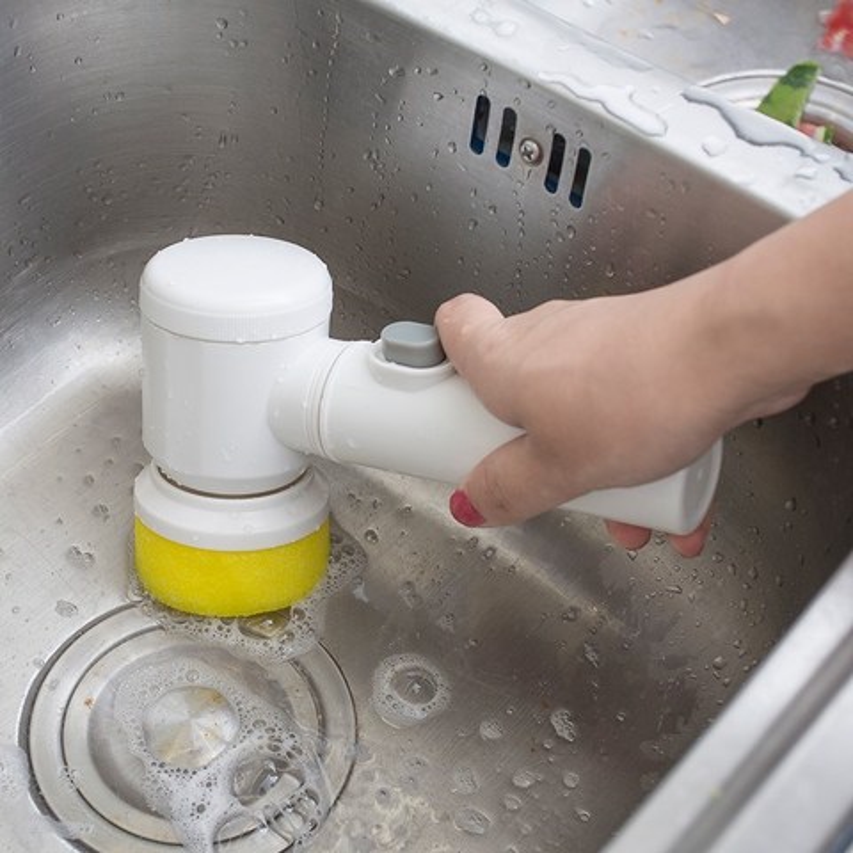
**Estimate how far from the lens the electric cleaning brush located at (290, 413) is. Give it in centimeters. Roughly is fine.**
66 centimetres

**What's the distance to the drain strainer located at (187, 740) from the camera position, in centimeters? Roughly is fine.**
70 centimetres

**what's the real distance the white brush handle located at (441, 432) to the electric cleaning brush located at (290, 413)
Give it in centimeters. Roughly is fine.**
6 centimetres

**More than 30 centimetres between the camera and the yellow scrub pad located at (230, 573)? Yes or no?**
yes

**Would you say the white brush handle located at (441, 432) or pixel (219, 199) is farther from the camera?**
pixel (219, 199)

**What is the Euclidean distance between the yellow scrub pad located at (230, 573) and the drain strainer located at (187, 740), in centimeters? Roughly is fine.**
6 centimetres

